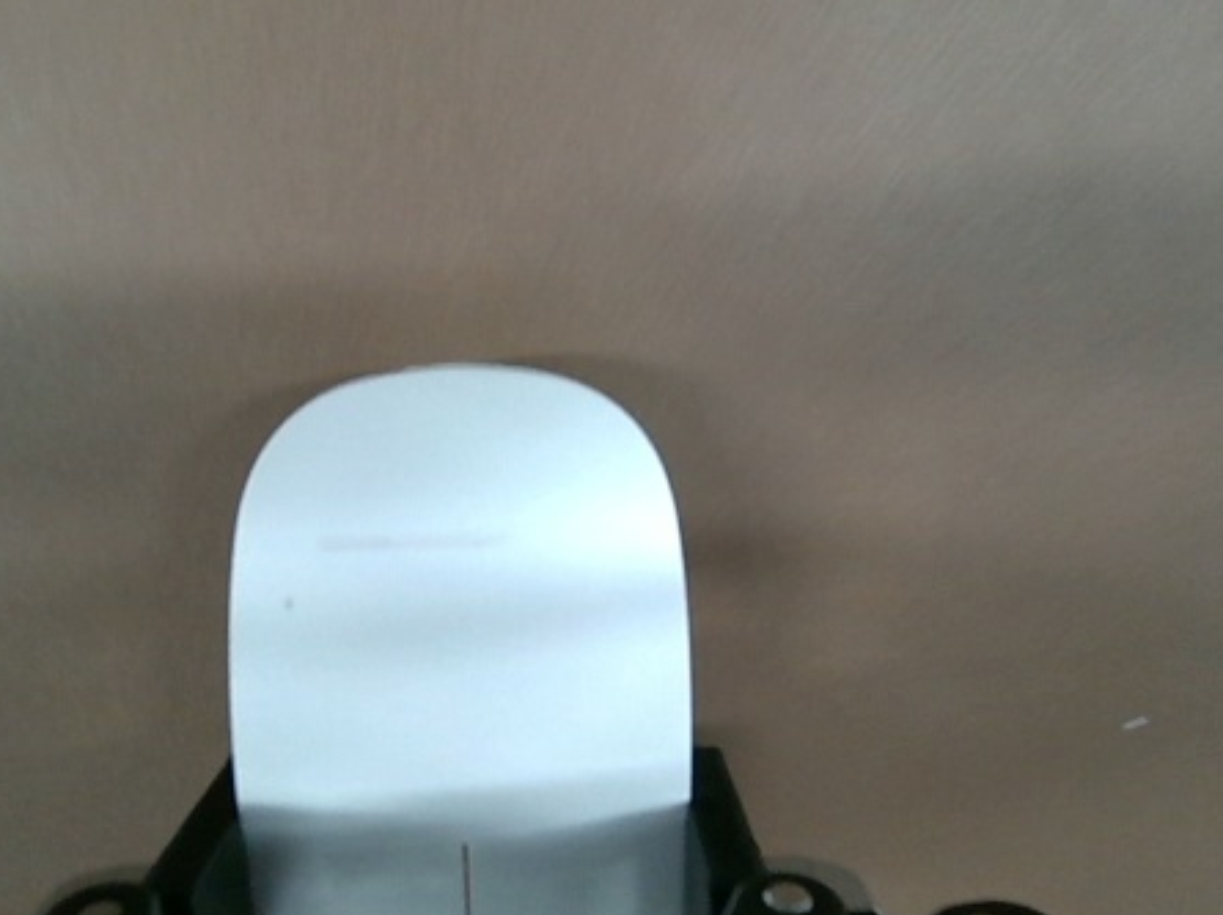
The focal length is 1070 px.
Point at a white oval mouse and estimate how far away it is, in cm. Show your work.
Position in the image: (465, 726)
Edge pixels: (232, 704), (688, 704)
Span in the image = 688 - 232 = 456 px
Real span ≈ 6.0 cm
Distance from the camera = focal length · real span / span in the image = 1070 · 6.0 / 456 = 14.1 cm
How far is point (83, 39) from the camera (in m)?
0.144
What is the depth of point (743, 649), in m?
0.164
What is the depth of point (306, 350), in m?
0.153
